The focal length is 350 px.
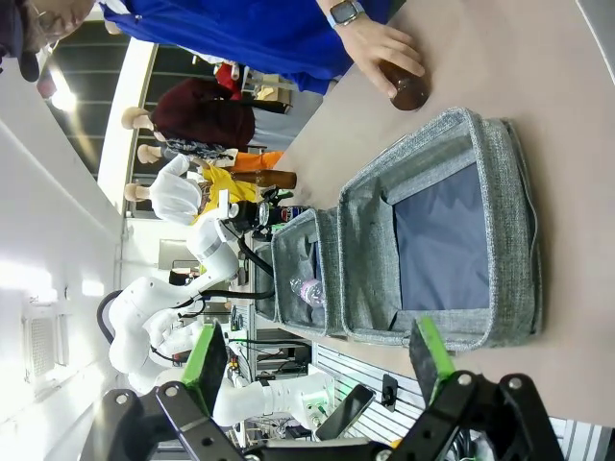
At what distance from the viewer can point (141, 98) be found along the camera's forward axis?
198.11 inches

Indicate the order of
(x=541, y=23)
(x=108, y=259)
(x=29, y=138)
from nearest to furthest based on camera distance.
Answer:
1. (x=541, y=23)
2. (x=29, y=138)
3. (x=108, y=259)

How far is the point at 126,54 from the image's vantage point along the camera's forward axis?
15.417ft

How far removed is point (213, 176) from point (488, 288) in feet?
8.76

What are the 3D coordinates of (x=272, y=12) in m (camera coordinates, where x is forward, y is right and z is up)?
(0.565, -0.069, 0.427)

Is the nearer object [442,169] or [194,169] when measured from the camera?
[442,169]

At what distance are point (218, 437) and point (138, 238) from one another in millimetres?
6191

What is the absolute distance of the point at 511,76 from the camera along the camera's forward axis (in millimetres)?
302

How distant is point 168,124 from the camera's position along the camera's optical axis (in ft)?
6.63

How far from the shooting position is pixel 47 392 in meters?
2.28

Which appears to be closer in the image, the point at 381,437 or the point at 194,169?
the point at 381,437

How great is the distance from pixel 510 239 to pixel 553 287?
0.239ft

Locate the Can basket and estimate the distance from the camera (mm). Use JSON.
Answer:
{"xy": [509, 220], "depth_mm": 258}

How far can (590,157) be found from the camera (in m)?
0.22

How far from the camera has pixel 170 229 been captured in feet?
18.63

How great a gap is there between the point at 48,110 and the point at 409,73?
130.04 inches

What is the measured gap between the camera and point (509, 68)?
11.96 inches

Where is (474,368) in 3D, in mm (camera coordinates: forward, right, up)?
(352, 192, -151)
